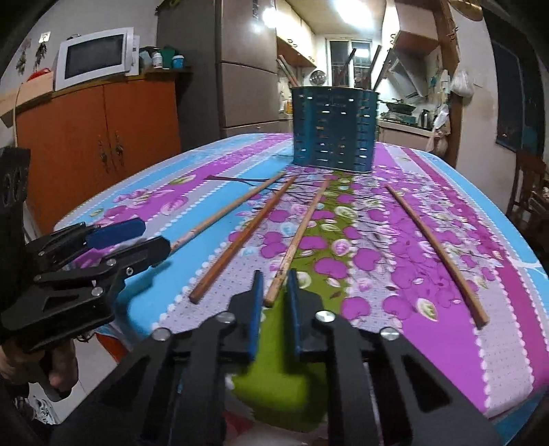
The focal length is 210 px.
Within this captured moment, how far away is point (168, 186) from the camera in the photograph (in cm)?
30.5

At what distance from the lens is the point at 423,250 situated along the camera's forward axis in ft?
0.492

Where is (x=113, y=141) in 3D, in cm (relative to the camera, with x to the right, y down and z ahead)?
(-66.8, -35.2, 62.1)

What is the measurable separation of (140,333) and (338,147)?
0.344 metres

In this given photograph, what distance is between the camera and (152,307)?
113mm

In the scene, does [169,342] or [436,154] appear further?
[436,154]

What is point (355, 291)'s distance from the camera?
0.123 m

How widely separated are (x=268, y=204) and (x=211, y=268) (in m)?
0.107

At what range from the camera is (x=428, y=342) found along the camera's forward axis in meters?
0.082

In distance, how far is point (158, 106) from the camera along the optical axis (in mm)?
774

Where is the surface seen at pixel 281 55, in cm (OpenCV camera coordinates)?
(8.3, -225.3, 209.0)

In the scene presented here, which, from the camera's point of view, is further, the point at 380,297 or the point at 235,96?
the point at 235,96

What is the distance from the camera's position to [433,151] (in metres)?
1.165

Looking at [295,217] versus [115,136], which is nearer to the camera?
[295,217]

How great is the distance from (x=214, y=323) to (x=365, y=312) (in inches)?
3.33

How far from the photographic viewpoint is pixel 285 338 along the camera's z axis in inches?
3.89

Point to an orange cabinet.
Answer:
(99, 143)

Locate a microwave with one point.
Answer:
(94, 58)

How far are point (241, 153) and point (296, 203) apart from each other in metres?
0.302
